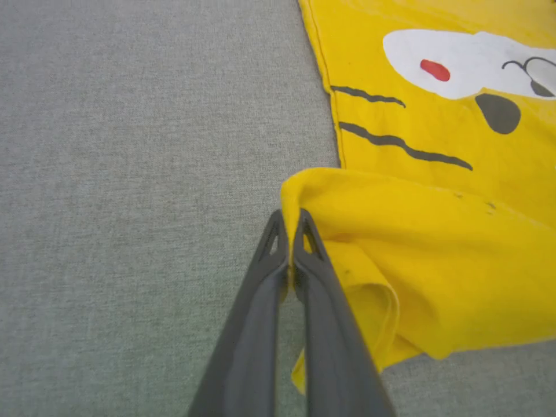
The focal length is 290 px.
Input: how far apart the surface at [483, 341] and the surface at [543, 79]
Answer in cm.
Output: The real-world distance between the surface at [483, 341] and the surface at [543, 79] is approximately 22.1 cm.
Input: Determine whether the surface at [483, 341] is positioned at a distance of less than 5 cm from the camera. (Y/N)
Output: N
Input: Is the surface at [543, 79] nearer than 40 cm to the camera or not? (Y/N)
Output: Y
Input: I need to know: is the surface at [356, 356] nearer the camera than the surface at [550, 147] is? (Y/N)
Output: Y
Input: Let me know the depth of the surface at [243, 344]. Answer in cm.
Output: The surface at [243, 344] appears at a camera distance of 6.0 cm.
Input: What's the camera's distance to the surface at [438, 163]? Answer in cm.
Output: Judging by eye, the surface at [438, 163] is 15.9 cm from the camera.
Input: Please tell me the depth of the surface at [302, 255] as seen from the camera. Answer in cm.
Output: Relative to the camera, the surface at [302, 255] sits at a depth of 7.9 cm.
